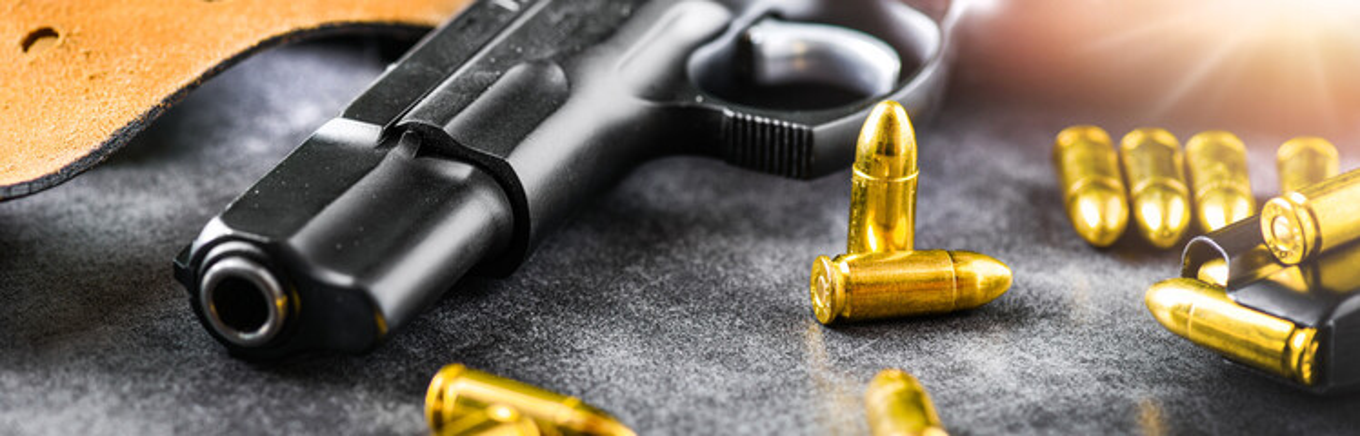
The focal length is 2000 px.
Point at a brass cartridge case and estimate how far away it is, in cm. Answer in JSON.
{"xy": [904, 284], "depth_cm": 28.6}
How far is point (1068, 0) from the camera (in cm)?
35.8
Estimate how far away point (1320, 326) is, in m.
0.266
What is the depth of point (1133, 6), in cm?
35.3
